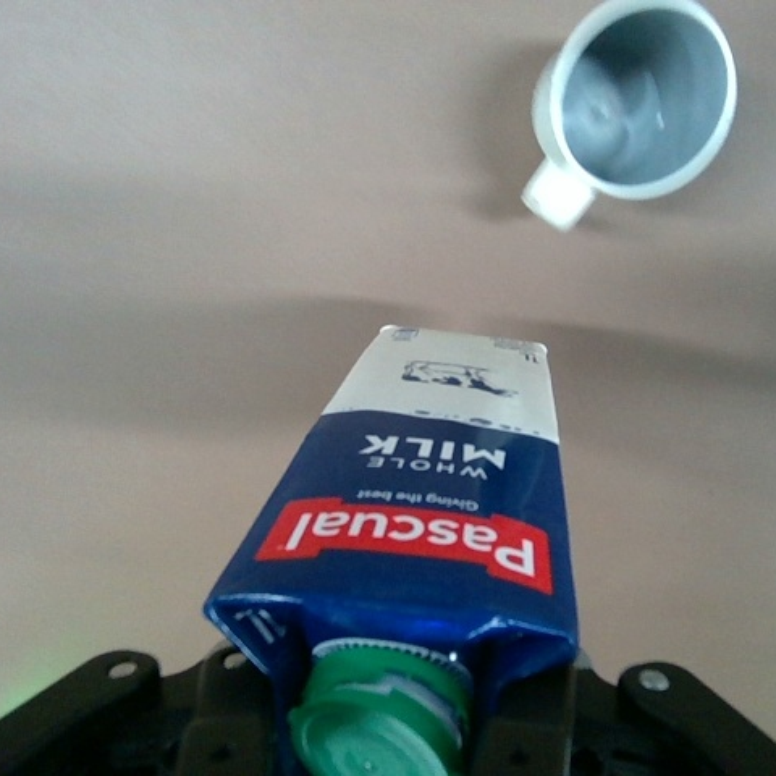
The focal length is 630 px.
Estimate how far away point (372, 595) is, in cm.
10.2
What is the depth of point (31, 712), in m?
0.099
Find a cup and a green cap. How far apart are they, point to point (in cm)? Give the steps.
Cup: at (632, 112), depth: about 36.3 cm
Green cap: at (385, 710), depth: about 9.8 cm
Difference across the image: about 24.3 cm
Depth difference = 36.3 - 9.8 = 26.5 cm
Straight-line distance = sqrt(difference across the image^2 + depth difference^2) = sqrt(24.3^2 + 26.5^2) = 36.0 cm
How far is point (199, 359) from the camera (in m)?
0.422
